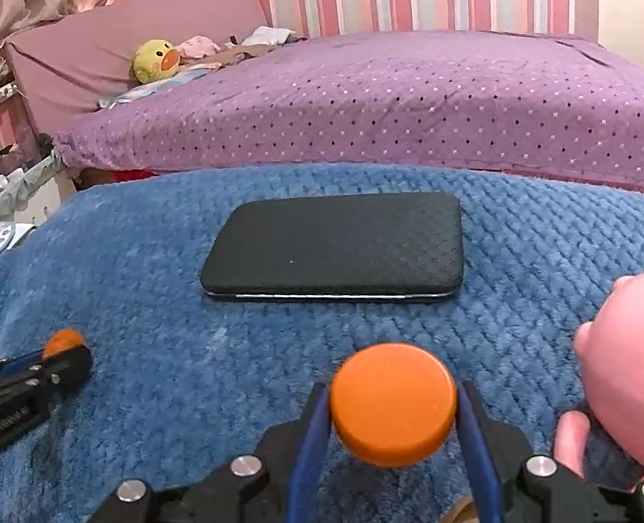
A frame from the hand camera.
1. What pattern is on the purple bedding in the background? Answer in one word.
Dots
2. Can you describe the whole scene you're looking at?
A dark, rounded rectangular case lies on a textured blue surface, with black and orange gripper parts in the foreground and part of a smooth pink object at the right. Behind it is a bed with purple bedding, a yellow plush toy and some crumpled cloth, in front of a striped backdrop.
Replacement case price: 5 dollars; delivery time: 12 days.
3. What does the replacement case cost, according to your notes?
The replacement case costs 5 dollars.
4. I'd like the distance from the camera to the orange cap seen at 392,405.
About 0.11 m.
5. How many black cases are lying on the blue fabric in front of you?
There is one black case on the blue fabric.
